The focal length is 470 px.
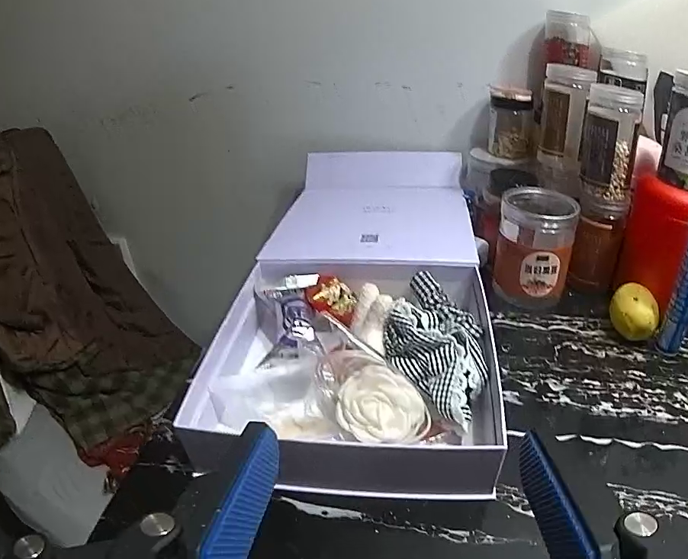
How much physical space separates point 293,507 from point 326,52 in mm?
582

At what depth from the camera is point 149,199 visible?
83.7 cm

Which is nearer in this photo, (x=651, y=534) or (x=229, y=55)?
(x=651, y=534)

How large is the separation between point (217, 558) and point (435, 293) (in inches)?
14.36

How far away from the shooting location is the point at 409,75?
0.607 meters

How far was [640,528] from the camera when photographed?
0.206 ft

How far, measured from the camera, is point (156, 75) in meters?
0.699

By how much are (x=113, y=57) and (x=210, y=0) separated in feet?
0.735

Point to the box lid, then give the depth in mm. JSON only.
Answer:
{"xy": [374, 228], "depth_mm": 517}

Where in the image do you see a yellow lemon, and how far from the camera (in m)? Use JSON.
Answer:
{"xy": [634, 312], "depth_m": 0.392}

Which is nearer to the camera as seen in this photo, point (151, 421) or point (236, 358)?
point (236, 358)

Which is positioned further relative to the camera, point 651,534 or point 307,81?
point 307,81

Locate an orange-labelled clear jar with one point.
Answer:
(535, 251)

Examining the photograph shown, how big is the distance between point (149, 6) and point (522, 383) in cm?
77.6

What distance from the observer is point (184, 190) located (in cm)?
80.5

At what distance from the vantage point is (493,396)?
1.035ft

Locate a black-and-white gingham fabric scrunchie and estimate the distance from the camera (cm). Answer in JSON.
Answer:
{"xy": [442, 350], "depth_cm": 34.3}

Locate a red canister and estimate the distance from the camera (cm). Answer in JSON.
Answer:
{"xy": [663, 236], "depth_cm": 38.8}

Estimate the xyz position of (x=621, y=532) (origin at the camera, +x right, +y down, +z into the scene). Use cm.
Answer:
(4.9, 4.5, 6.4)

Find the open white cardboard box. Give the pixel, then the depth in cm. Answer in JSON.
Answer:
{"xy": [351, 468], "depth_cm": 29.0}

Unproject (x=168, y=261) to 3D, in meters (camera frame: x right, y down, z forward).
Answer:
(-0.356, -0.039, 0.905)

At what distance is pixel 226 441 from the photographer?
0.292m

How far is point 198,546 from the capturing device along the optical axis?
0.229 ft
